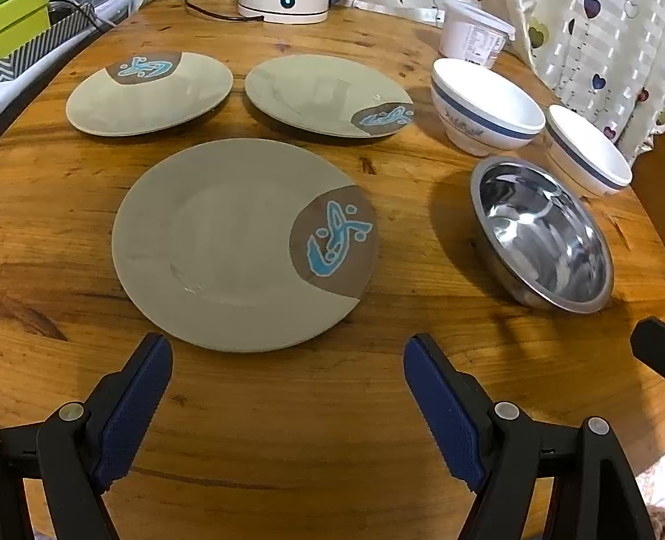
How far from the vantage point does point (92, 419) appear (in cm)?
6.3

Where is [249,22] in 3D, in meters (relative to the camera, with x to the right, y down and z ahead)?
(-0.109, -0.355, 0.411)

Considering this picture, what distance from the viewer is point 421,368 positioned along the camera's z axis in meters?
0.105

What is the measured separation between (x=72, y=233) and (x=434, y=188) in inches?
10.05

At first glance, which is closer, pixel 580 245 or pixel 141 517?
pixel 141 517

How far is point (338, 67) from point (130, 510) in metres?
0.383

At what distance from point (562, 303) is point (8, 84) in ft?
1.945

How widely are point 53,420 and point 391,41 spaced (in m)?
0.565

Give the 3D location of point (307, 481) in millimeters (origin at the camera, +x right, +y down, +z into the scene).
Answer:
(-8, 92, 136)

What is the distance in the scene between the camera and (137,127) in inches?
8.84

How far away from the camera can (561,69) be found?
62.7 centimetres

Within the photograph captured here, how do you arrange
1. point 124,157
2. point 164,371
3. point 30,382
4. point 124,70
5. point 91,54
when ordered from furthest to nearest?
point 91,54 → point 124,70 → point 124,157 → point 30,382 → point 164,371

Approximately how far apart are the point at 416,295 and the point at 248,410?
111 mm

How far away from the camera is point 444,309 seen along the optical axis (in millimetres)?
199

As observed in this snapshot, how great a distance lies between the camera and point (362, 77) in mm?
313

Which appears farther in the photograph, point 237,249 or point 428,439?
point 237,249

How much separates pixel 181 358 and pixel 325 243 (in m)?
0.100

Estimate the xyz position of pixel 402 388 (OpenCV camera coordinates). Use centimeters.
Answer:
(3.6, 5.9, 16.9)

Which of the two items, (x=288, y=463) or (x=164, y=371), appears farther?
(x=288, y=463)

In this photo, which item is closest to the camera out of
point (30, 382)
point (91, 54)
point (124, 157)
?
point (30, 382)

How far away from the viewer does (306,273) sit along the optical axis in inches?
7.43

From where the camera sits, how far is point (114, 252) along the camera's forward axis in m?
0.160

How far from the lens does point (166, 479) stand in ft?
0.400
